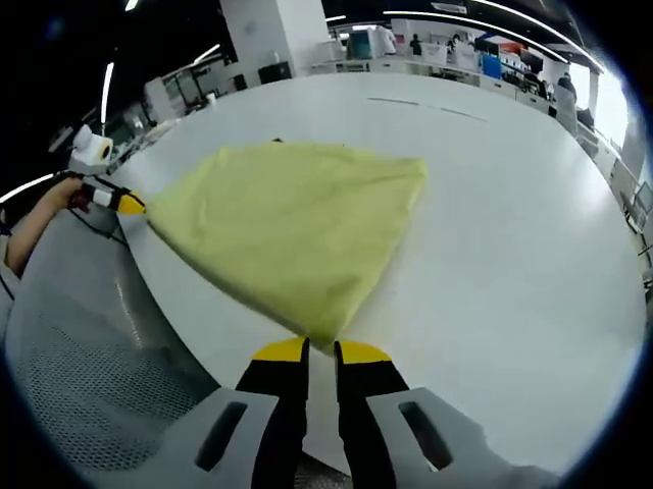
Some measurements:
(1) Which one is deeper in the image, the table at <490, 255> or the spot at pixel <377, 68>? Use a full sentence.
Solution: Of the spot at pixel <377, 68> and the table at <490, 255>, the more distant from the viewpoint is the spot at pixel <377, 68>.
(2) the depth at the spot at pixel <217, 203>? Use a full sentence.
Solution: The range from the camera to the spot at pixel <217, 203> is 0.243 m.
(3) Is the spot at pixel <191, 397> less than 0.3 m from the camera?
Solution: Yes.
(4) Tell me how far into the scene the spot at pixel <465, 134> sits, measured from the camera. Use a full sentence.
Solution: The spot at pixel <465, 134> sits 0.263 m from the camera.
